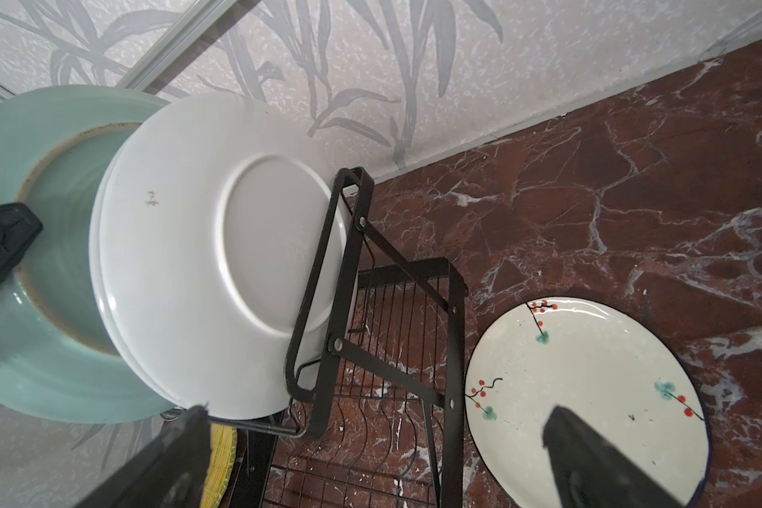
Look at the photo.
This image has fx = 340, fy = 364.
[request] For someone standing in front of the camera and facing it, is the white plate near (563, 352) to their left or right?
[reply] left
[request] If you covered the half of the photo that doesn't show the white plate near (563, 352), which half would stay visible, left or right?
[reply] right
